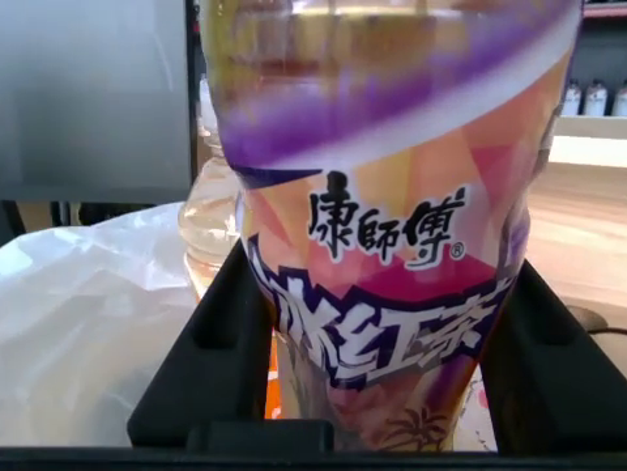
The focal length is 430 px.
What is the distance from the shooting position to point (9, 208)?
47.9 cm

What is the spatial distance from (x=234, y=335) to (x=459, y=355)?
45mm

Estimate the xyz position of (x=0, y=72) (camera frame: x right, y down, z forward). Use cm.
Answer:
(-29.7, -15.5, 41.8)

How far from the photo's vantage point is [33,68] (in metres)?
0.411

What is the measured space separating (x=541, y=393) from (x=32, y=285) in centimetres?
18.6

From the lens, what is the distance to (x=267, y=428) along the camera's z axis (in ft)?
0.198

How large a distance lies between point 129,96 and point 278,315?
0.372m

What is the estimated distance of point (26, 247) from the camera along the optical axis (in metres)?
0.173

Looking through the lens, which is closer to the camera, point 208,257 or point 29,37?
point 208,257

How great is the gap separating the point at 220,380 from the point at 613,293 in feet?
1.425

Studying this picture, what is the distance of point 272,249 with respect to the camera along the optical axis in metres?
0.077

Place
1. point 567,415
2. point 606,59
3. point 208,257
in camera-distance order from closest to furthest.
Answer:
point 567,415 < point 208,257 < point 606,59

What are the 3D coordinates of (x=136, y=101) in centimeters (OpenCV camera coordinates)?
(-16.0, -12.1, 39.2)

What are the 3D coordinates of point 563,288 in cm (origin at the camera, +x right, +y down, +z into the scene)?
(24.5, 5.2, 40.5)

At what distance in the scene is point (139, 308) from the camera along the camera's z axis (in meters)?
0.225

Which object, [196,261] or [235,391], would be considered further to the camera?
[196,261]

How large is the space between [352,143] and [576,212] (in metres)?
0.393

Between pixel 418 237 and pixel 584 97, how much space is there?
1.829m

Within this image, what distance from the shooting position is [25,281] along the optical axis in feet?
0.567

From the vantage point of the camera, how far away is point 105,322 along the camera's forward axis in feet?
0.750

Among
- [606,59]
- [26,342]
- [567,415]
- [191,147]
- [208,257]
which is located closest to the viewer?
[567,415]

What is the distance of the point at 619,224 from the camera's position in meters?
0.362

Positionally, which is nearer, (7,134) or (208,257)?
(208,257)
